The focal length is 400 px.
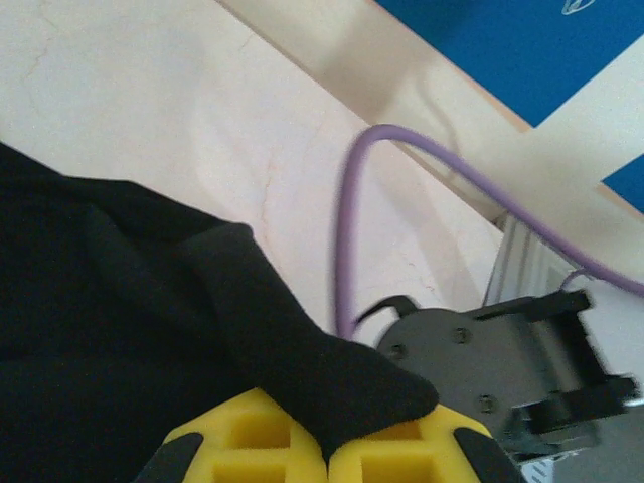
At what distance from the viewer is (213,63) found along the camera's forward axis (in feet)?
1.763

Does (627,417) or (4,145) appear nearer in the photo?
(4,145)

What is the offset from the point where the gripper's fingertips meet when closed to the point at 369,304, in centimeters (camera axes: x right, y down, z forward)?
(5.2, 3.7, 35.4)

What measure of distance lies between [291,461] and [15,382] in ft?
0.943

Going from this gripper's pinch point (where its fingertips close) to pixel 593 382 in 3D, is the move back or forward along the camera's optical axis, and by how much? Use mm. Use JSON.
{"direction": "forward", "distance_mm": 109}

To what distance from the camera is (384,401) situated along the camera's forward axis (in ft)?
0.240

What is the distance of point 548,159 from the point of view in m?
0.579

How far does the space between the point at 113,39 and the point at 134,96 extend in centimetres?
9.6

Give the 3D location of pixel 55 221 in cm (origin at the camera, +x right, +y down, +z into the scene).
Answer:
(-22.7, -1.6, 33.3)

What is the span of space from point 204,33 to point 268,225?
0.322 meters

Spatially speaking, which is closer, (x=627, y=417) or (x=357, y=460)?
(x=357, y=460)

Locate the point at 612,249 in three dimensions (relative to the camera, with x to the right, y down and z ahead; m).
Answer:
(0.460, 0.013, 0.622)

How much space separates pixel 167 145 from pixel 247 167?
0.299 feet

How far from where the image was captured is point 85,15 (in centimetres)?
48.4

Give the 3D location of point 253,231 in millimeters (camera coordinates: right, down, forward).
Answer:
(-75, -10, 429)

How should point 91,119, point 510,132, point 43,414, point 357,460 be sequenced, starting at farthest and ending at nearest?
point 510,132, point 91,119, point 43,414, point 357,460

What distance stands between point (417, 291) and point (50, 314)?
0.373m

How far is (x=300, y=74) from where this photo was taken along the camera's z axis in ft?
1.990

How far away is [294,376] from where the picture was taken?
0.249 feet

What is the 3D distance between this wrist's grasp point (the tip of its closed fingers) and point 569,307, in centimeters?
18.2

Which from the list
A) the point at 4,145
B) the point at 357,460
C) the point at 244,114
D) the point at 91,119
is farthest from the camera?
the point at 244,114

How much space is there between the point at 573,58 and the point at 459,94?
0.144 m

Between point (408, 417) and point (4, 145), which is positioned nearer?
point (408, 417)

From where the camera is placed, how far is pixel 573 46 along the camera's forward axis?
1.581ft

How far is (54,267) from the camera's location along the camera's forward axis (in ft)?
1.035

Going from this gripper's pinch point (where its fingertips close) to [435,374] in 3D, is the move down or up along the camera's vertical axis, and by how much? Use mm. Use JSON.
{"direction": "down", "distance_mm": 21}

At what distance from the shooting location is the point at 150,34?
515 millimetres
